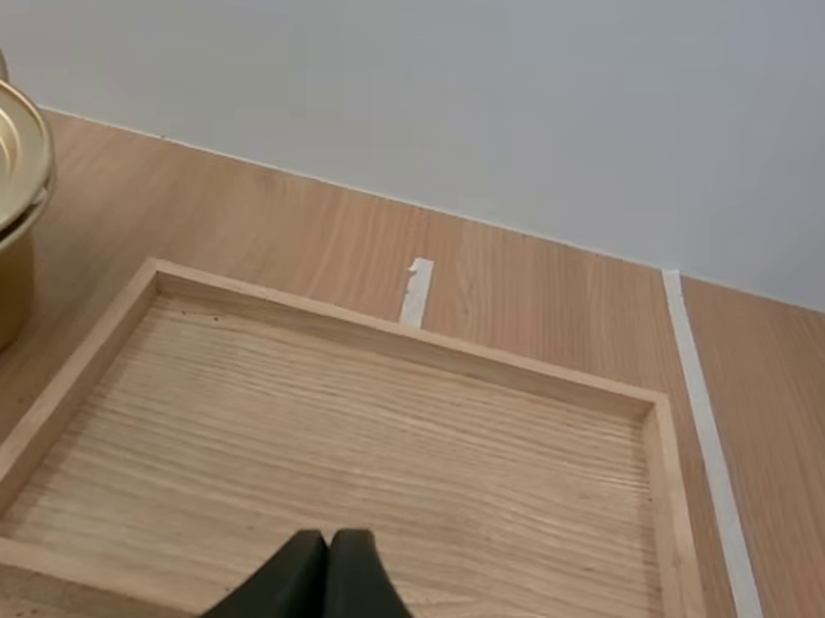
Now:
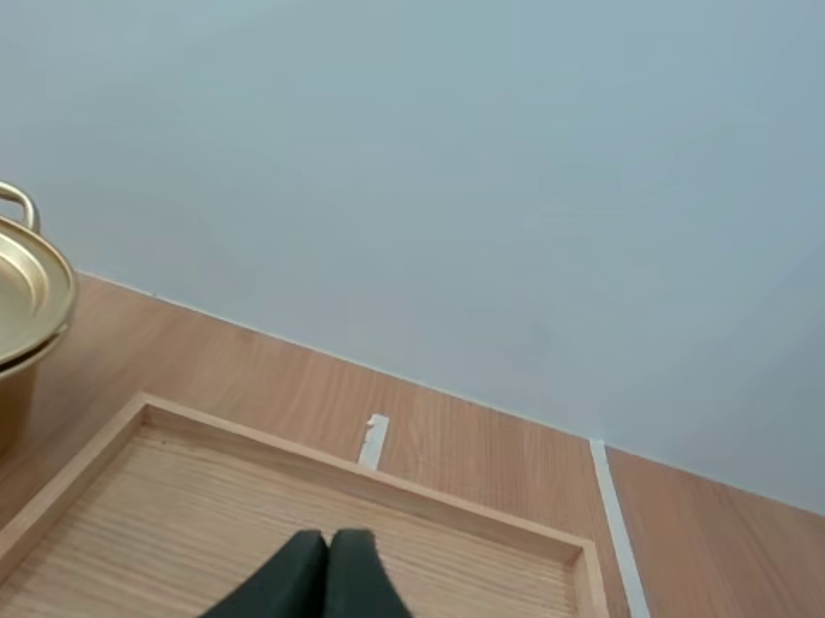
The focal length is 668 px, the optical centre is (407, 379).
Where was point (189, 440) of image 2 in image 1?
[211, 307]
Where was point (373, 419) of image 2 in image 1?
[415, 265]
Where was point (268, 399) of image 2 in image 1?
[297, 250]
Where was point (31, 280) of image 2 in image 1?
[1, 136]
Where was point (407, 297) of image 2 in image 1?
[447, 117]
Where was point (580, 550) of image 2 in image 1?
[651, 405]
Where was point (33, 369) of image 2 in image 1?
[25, 243]
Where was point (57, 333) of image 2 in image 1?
[37, 202]
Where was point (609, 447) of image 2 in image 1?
[685, 276]
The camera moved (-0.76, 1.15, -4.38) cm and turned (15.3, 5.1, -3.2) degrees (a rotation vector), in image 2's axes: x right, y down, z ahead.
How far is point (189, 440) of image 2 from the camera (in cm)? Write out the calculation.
In image 1: (211, 307)
Lens distortion: small
Corrected for the turn = (211, 307) rotated by (-15.3, -5.1, 3.2) degrees = (143, 474)
Parallax in x = 143 - 189 = -46 px
Pixels from centre = 143 - 407 = -264 px
Depth = (focal length × move right - pixels from centre × move ahead) / parallax = (668 × (-0.76) - (-264) × (-4.38)) / (-46) = (-507.68 - 1156.32) / (-46) = -1664 / (-46) = 36.2 cm
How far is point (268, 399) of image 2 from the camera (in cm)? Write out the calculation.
In image 1: (297, 250)
Lens distortion: small
Corrected for the turn = (297, 250) rotated by (-15.3, -5.1, 3.2) degrees = (239, 422)
Parallax in x = 239 - 268 = -29 px
Pixels from centre = 239 - 407 = -168 px
Depth = (focal length × move right - pixels from centre × move ahead) / parallax = (668 × (-0.76) - (-168) × (-4.38)) / (-29) = (-507.68 - 735.84) / (-29) = -1243.52 / (-29) = 42.9 cm
